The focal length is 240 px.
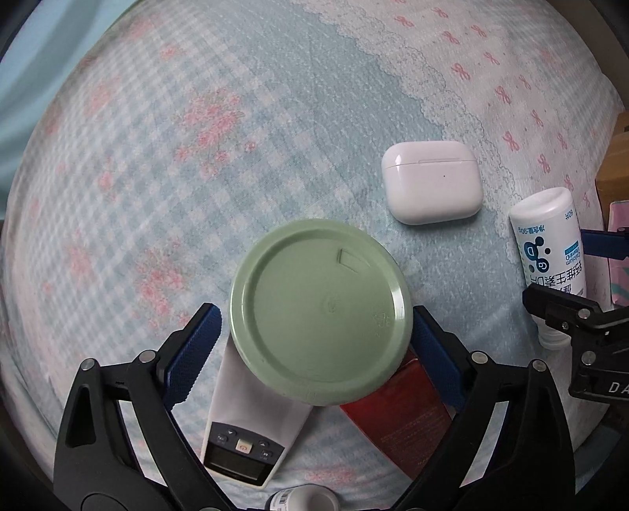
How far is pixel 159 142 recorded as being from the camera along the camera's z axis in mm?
133

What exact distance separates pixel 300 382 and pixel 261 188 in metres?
0.10

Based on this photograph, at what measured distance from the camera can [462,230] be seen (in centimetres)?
12.6

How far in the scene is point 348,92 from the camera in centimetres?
12.9

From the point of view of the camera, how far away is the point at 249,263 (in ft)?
0.28

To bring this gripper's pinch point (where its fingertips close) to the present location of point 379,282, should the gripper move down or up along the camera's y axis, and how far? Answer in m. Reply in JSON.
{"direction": "up", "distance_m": 0.020}

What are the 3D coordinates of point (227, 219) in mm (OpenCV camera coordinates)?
(-49, -15, 131)

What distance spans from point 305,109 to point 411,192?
0.261ft

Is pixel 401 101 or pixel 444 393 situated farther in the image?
pixel 401 101

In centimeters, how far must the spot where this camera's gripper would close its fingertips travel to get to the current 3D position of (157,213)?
11.6

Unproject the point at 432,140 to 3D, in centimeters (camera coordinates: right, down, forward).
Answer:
(7.4, -6.5, 12.7)

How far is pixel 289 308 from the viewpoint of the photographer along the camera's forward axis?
0.08 m

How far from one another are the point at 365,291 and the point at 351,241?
0.066 feet

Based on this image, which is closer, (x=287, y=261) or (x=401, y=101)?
(x=287, y=261)

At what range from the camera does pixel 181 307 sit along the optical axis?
0.13m

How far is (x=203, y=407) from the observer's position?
12.8 cm

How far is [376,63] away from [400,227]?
11.6cm

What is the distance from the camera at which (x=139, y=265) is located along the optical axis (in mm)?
132

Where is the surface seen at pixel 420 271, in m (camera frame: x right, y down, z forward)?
(0.060, 0.015, 0.126)

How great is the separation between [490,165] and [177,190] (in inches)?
8.12

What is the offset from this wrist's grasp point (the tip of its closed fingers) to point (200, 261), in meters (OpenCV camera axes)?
(-0.066, -0.025, 0.000)

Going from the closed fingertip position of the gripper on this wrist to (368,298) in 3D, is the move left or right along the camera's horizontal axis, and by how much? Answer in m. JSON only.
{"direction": "right", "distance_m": 0.021}

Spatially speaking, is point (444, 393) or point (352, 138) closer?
point (444, 393)

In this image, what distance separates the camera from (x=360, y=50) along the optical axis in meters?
0.13
